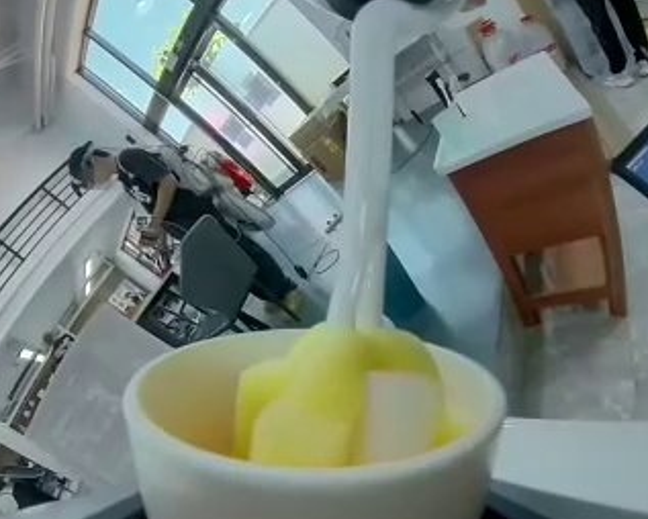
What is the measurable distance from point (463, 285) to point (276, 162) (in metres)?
4.173

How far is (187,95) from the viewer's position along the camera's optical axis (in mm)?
4344

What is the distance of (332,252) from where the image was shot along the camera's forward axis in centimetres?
218.7

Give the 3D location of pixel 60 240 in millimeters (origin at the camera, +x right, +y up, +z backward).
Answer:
(-4420, 545, -4318)

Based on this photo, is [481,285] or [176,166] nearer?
[481,285]

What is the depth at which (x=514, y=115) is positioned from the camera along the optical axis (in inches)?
29.37

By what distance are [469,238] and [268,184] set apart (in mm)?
4229

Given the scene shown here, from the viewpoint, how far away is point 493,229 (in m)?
0.897

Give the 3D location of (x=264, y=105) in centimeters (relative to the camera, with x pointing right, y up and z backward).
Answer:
(-78.7, 216.7, -419.6)

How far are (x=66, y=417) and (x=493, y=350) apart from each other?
1291 mm

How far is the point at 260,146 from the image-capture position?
4715mm

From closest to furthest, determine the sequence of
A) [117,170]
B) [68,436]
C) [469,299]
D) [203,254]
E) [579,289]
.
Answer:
1. [68,436]
2. [579,289]
3. [469,299]
4. [203,254]
5. [117,170]

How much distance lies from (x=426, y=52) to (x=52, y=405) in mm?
3382

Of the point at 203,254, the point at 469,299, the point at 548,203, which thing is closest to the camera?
the point at 548,203

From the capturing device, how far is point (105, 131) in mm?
4701

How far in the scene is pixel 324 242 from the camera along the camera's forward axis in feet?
8.053

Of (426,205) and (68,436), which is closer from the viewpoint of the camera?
(68,436)

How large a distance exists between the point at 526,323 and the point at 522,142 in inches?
30.14

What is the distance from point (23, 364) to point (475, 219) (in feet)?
22.826

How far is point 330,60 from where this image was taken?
3.480m

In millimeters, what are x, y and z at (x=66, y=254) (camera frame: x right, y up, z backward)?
(-4328, 291, -4348)

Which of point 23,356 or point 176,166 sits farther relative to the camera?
point 23,356

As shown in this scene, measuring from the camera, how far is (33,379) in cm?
399.5
